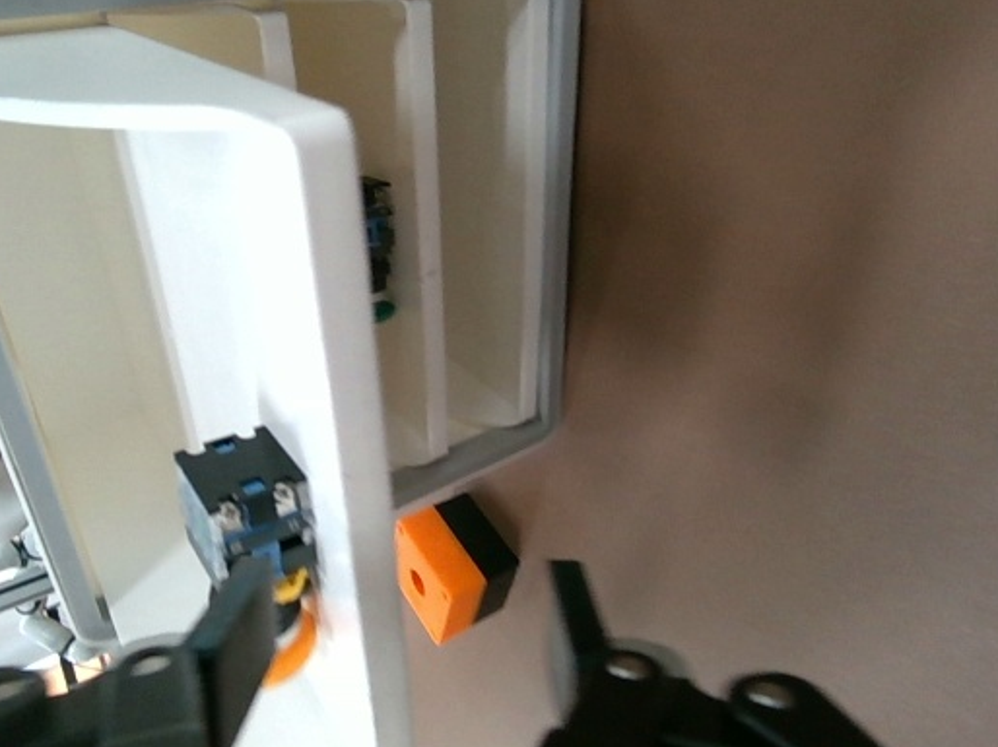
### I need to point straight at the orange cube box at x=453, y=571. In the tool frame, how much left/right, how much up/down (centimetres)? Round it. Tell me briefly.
You'd move 1cm right and 15cm down.

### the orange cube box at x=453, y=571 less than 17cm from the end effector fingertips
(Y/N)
N.

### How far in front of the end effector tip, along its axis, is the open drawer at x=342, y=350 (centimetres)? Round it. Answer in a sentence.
Looking down the gripper's axis, the fingertips are behind the open drawer at x=342, y=350 by 1cm.

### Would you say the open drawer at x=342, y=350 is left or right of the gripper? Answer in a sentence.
To line up with the open drawer at x=342, y=350, the gripper must shift left.

